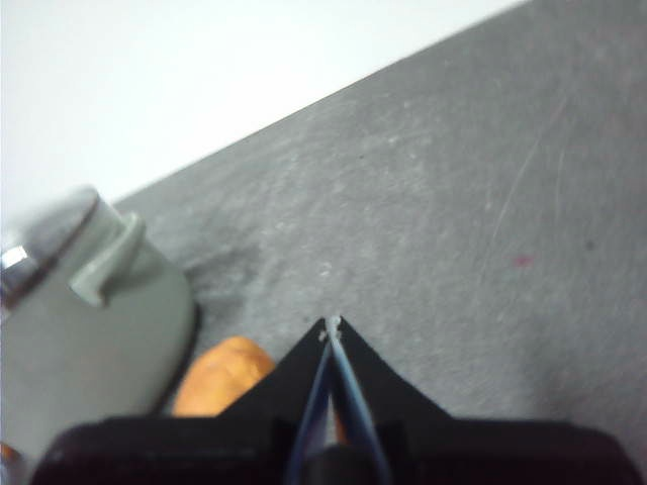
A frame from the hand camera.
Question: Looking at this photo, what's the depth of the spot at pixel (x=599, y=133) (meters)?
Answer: Roughly 0.341 m

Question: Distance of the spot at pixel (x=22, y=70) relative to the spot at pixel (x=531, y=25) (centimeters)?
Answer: Roughly 82.7 cm

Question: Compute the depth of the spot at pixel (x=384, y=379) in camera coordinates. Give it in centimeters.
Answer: Roughly 9.2 cm

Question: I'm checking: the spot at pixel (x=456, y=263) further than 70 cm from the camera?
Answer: Nope

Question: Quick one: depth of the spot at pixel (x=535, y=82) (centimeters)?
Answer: Roughly 45.2 cm

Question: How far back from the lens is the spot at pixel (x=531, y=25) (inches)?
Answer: Roughly 22.4 in

